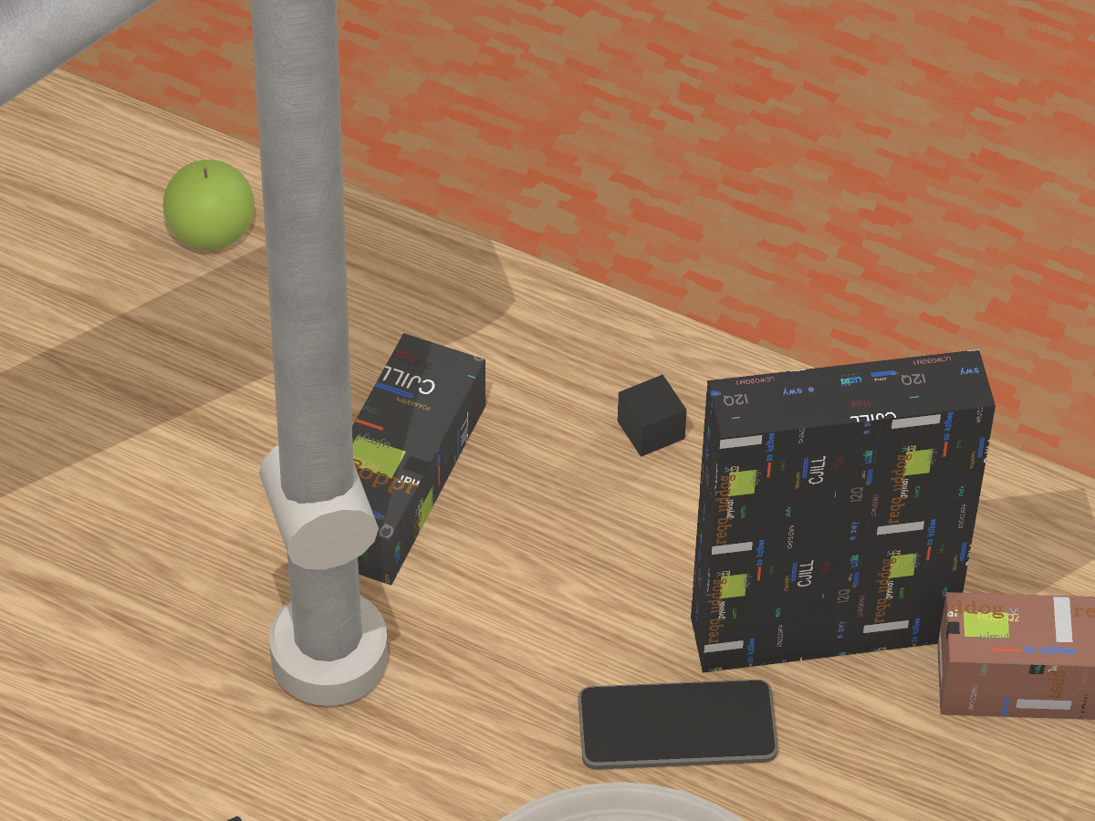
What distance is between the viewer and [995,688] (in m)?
2.576

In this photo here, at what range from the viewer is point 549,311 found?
2.836 metres

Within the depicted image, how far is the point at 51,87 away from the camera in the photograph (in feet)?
9.774

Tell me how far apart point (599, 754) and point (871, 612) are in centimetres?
22.3

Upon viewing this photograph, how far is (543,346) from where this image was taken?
9.233 feet

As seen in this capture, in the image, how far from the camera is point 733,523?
248.3cm

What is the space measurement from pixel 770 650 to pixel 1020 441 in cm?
113.5

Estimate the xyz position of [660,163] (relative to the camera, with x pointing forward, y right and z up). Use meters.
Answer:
(3.926, 0.123, 0.270)

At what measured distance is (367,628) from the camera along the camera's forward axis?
102.64 inches

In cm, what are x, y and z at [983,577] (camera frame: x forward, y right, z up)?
(268.2, 32.5, -12.5)

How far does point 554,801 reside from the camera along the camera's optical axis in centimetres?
254.0

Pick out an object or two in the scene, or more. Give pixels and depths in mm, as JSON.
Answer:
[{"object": "block", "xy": [651, 415], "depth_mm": 2724}, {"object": "box", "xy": [837, 507], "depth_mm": 2487}]

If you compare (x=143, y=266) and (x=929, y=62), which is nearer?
(x=143, y=266)

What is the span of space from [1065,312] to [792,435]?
1446 millimetres

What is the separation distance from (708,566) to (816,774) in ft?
0.578

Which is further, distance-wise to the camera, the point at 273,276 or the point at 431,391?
the point at 431,391

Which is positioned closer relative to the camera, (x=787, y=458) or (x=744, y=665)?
(x=787, y=458)

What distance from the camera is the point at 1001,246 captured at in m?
3.857
